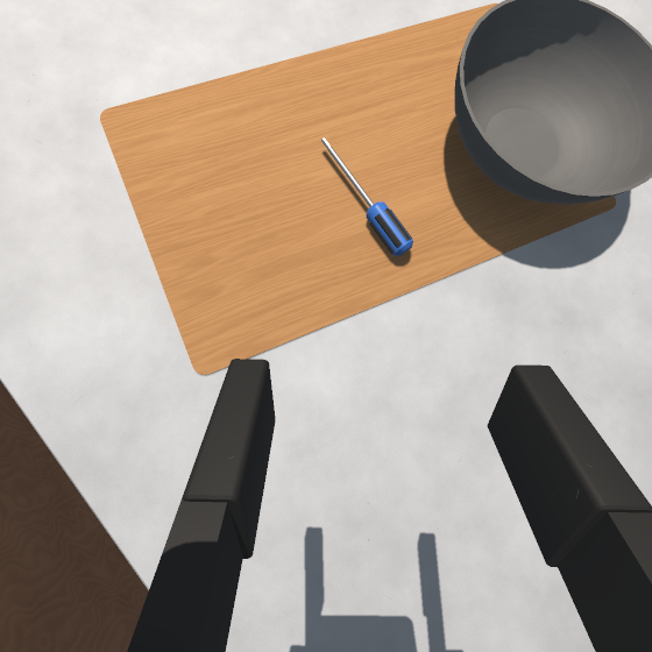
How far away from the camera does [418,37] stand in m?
0.35

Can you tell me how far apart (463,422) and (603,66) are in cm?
33.6

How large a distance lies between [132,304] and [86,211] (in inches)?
3.42

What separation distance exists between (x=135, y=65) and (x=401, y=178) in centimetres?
25.5

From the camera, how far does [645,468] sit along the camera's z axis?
29.2 cm

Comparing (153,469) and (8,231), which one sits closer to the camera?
(153,469)

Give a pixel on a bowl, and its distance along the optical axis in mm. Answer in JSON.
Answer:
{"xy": [557, 100], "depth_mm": 336}

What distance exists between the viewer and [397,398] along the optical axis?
28.2 centimetres

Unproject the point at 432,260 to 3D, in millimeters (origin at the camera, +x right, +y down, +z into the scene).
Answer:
(92, -57, 305)

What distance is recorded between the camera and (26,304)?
0.877 ft

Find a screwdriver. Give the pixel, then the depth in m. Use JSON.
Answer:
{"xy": [378, 215], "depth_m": 0.286}

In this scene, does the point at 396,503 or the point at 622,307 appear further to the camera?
the point at 622,307

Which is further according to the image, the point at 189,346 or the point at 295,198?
the point at 295,198

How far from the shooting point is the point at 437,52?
345 mm

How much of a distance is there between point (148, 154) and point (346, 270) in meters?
0.19

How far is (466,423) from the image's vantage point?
0.28m

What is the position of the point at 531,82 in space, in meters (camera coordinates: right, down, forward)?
(0.194, -0.230, 0.334)

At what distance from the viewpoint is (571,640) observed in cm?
26.2

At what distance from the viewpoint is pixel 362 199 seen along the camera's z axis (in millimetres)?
309
